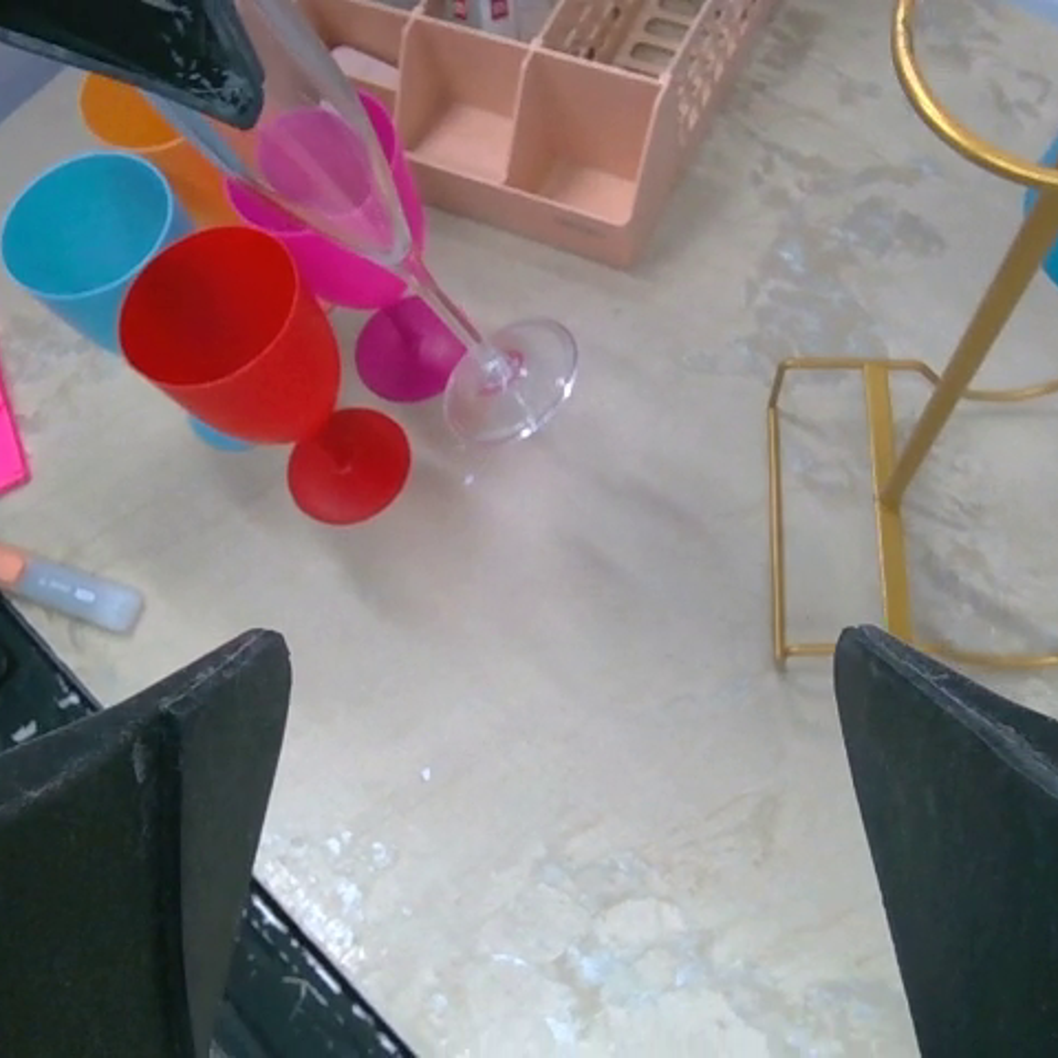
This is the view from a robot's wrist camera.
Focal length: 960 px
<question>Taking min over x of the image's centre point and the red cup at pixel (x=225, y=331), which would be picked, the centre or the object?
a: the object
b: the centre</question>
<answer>a</answer>
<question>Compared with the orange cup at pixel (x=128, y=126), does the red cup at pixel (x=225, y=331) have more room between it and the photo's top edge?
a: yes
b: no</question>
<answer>a</answer>
